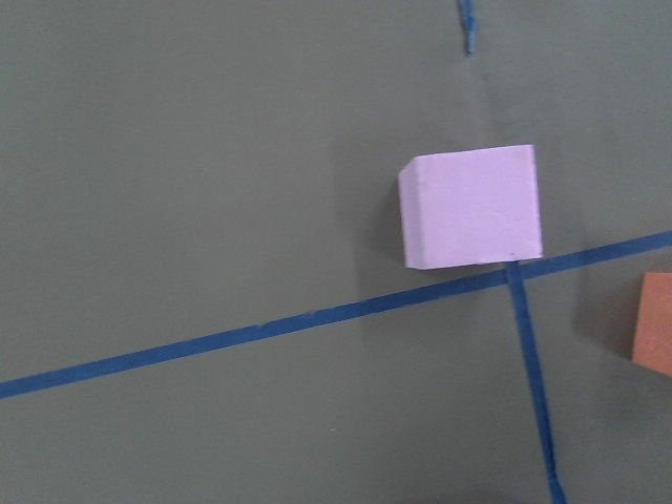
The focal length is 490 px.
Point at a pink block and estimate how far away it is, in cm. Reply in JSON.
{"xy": [469, 204], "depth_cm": 25.2}
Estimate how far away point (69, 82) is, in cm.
29.9
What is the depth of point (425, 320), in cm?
31.0
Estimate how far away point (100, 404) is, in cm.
30.4
